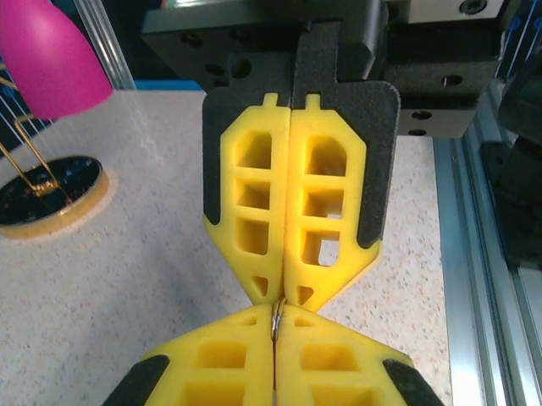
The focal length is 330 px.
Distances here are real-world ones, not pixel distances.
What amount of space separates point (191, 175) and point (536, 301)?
40.6cm

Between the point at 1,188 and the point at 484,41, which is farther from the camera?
the point at 1,188

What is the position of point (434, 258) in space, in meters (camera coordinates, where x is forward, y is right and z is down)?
(0.318, 0.158, 0.054)

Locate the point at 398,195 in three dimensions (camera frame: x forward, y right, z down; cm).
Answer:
(38.5, 14.9, -0.8)

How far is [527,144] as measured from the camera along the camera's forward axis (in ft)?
1.04

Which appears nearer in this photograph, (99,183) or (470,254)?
(470,254)

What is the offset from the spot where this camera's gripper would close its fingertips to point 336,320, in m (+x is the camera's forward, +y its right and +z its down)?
(0.191, 0.056, 0.068)

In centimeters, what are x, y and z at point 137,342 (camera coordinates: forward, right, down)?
(29.3, -11.9, 12.6)

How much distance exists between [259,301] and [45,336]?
0.32 m

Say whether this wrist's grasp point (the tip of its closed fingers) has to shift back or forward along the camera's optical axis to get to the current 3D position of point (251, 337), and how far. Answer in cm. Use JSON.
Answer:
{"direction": "back", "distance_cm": 2.1}

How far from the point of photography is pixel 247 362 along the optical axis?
0.06 metres

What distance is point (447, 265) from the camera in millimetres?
318

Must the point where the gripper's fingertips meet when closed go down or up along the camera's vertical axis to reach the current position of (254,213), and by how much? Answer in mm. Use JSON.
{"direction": "up", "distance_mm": 31}

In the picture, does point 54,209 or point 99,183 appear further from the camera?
point 99,183

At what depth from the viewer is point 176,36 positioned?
93mm

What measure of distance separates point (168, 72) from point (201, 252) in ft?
1.85

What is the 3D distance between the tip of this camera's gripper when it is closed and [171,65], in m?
0.09

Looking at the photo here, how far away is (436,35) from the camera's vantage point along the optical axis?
0.09m

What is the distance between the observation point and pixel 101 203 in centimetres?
44.7

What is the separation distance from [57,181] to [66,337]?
244 millimetres

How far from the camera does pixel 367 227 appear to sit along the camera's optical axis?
8.0 centimetres

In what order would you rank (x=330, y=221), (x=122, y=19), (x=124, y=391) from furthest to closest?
(x=122, y=19)
(x=330, y=221)
(x=124, y=391)

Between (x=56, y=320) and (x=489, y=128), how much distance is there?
0.58 metres

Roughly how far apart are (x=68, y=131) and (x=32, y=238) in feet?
0.95

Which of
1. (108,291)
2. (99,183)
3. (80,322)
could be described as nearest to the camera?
(80,322)

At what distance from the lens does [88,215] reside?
0.43m

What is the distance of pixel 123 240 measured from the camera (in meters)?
0.39
